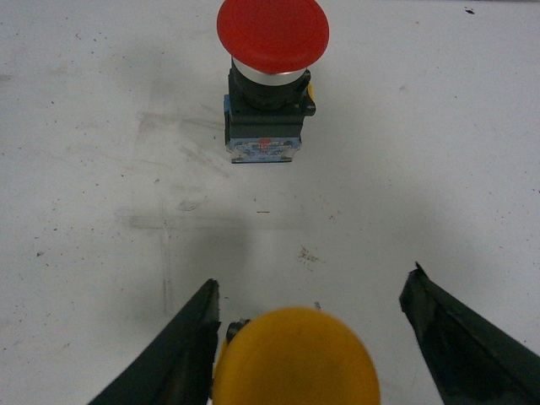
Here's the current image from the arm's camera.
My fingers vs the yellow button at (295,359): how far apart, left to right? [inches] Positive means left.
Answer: 0.1
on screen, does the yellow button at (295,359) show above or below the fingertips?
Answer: below
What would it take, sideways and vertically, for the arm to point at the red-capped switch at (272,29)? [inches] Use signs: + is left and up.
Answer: (0.3, 2.6)
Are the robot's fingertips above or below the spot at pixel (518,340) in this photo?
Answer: above
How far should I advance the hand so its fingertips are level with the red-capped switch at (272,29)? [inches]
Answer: 2.0
